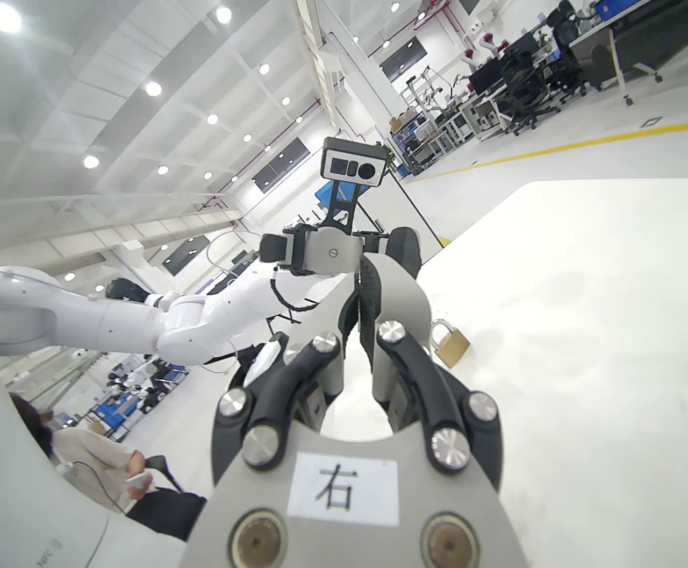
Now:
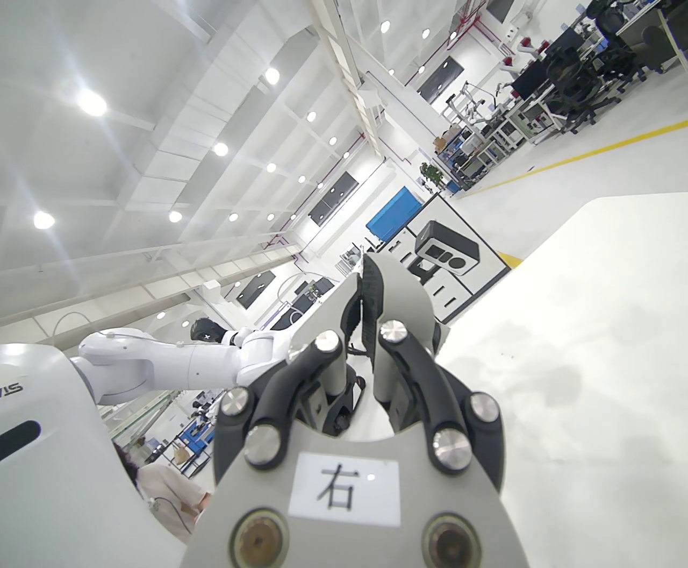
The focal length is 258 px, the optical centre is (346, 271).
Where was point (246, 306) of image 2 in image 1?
[174, 273]
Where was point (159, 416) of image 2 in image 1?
[69, 388]
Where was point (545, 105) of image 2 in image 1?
[495, 103]
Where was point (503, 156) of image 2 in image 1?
[451, 148]
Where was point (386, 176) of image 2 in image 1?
hidden
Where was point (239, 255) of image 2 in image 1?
[170, 215]
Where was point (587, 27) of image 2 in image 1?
[544, 36]
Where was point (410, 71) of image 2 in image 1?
[374, 43]
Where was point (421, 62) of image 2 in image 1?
[386, 36]
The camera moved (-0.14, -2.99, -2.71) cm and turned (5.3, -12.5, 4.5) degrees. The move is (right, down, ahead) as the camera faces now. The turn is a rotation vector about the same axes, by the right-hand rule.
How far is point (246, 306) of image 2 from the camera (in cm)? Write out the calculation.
Match in image 1: (174, 273)
Lens distortion: small
Corrected for the turn = (174, 273) rotated by (-5.3, 12.5, -4.5) degrees = (247, 306)
Disparity in x = 247 - 246 = 1 px, too small to triangulate
Estimated depth ~ 591.6 cm
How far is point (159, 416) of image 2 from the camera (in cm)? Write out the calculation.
Match in image 1: (69, 388)
Lens distortion: too large to triangulate
Estimated depth ~ 435.0 cm
